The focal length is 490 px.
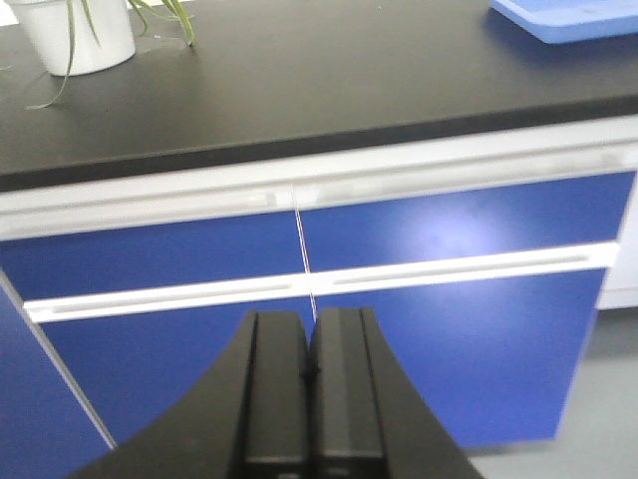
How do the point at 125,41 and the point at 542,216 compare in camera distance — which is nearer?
the point at 542,216

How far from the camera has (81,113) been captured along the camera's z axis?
0.61 meters

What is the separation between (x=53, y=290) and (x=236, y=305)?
23.8 cm

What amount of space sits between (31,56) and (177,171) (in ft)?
1.73

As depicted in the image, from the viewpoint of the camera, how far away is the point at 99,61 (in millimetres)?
731

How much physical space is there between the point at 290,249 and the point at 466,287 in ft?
0.79

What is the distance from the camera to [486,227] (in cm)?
59.3

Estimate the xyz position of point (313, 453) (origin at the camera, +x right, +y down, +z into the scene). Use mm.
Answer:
(1, 37, 76)

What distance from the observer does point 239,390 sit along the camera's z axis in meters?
0.09

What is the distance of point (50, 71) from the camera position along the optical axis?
2.439ft

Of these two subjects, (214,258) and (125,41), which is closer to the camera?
(214,258)

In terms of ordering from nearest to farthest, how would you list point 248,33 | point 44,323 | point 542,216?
point 542,216
point 44,323
point 248,33

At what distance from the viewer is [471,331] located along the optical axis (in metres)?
0.70

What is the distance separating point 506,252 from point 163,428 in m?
0.61

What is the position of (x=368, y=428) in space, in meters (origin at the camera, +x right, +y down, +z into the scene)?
(0.009, 0.034, 0.078)

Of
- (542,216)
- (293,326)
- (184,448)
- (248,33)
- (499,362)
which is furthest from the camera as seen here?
(248,33)

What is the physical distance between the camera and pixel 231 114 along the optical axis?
0.56m

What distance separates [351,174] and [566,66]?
25.9 centimetres

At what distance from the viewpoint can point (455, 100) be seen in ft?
1.66

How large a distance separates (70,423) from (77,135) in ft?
1.58

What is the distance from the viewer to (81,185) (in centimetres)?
52.7

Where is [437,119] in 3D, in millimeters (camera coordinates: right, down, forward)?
(124, -96, 481)

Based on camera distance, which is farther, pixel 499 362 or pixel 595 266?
pixel 499 362
